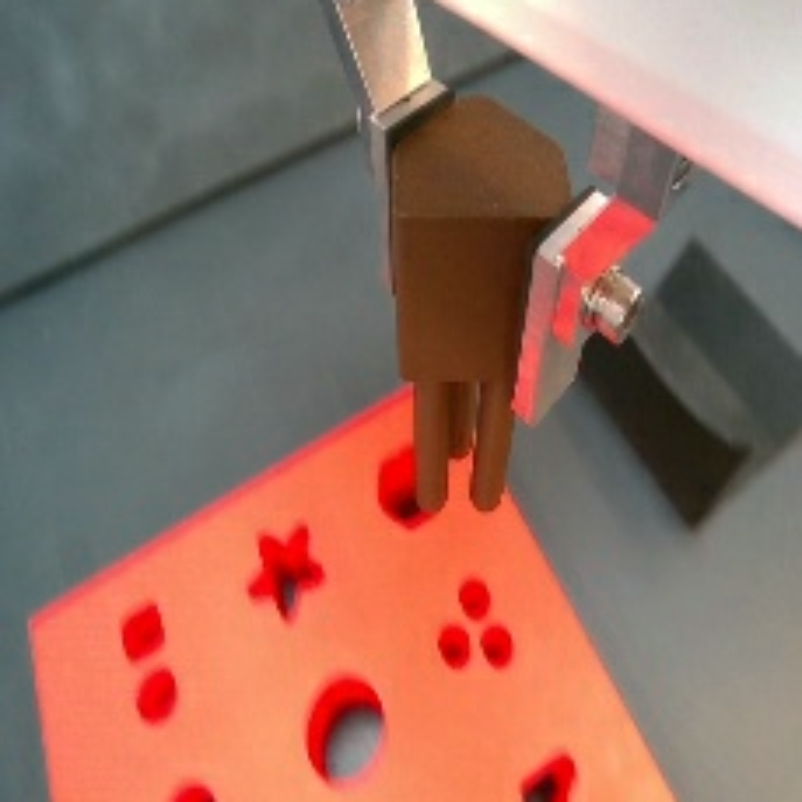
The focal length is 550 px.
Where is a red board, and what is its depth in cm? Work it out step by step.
Location: (211, 667)
Edges: (33, 635), (583, 635)
Apparent size = 583 − 33 = 550 px
Actual size ≈ 26.0 cm
Depth = focal length × actual size / apparent size = 550 × 26.0 / 550 = 26.0 cm
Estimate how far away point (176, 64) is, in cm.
41.8
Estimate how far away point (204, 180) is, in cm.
44.0
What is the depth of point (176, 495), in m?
0.341
